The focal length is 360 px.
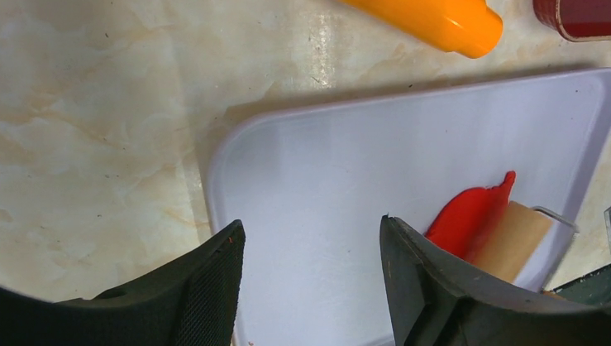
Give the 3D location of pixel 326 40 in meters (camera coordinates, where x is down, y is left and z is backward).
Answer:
(-0.064, -0.011, -0.175)

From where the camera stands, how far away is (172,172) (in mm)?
173

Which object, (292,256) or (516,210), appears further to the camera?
(516,210)

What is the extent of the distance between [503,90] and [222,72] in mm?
178

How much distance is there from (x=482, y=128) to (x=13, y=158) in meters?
0.253

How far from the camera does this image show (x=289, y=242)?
0.704ft

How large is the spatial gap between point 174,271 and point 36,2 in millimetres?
113

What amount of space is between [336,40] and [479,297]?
139 mm

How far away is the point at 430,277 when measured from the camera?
3.66 inches

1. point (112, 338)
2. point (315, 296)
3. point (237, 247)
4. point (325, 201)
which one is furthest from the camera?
point (315, 296)

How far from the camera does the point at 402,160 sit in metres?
0.220

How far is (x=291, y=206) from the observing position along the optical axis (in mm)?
204

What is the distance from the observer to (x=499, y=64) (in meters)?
0.220

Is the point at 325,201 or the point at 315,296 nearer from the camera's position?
the point at 325,201

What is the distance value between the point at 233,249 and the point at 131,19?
0.099 m

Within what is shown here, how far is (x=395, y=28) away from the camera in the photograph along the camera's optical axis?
185mm

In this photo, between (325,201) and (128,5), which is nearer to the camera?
(128,5)

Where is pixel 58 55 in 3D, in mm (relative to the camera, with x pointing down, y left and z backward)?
(-45, 94, -139)

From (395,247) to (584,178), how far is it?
0.872 feet

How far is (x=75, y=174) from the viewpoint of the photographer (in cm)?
15.8

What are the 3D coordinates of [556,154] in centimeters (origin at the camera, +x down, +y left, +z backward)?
(-1.5, -20.1, -27.6)

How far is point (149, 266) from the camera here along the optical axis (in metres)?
0.189

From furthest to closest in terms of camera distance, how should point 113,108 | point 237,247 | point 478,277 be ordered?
point 113,108
point 237,247
point 478,277
